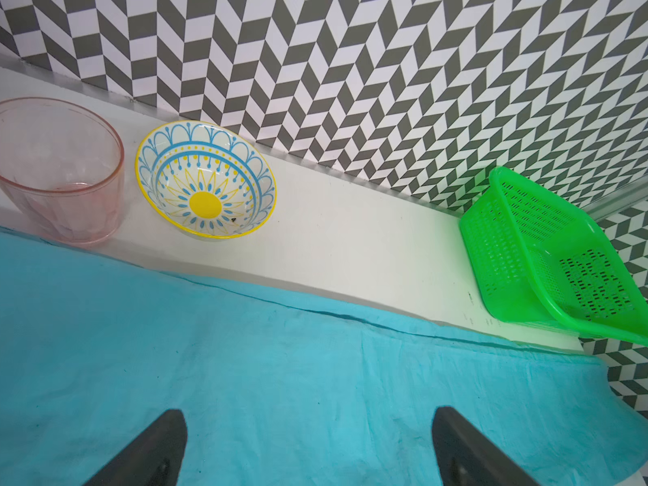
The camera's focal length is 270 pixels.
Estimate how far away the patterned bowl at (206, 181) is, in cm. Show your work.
True size ~ 12.1 cm
Edge pixels: (182, 229), (227, 131)
Apparent size = sqrt((227 - 182)**2 + (229 - 131)**2) = 108 px
Depth = focal length * true size / apparent size = 270 * 12.1 / 108 = 30.2 cm
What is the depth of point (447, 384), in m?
0.351
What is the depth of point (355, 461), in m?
0.255
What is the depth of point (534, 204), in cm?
52.4
